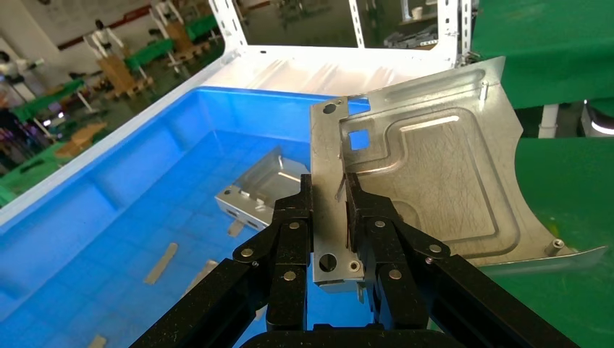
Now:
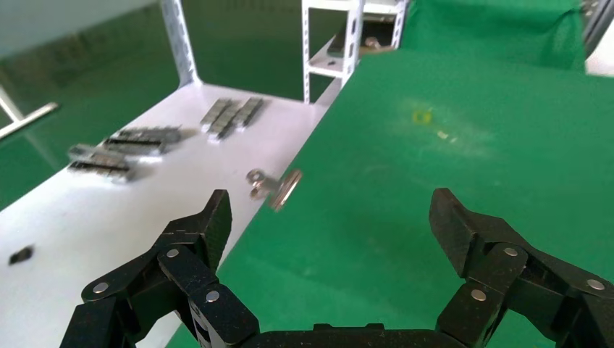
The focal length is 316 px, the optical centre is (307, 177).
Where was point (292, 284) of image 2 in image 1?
out of view
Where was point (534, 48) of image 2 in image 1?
out of view
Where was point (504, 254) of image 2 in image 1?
on the gripper
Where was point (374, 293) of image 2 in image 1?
out of view
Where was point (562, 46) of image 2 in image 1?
out of view
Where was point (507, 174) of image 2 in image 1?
out of view
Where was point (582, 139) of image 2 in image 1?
out of view
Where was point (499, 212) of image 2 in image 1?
out of view
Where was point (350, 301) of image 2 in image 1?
out of view
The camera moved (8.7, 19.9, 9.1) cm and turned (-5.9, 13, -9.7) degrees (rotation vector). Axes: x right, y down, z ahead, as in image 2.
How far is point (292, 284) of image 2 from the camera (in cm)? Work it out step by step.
In image 1: out of view, so can't triangulate
Depth by eye ≈ 30.6 cm
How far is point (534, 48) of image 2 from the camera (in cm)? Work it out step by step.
In image 1: out of view, so can't triangulate
Depth by eye ≈ 113.5 cm
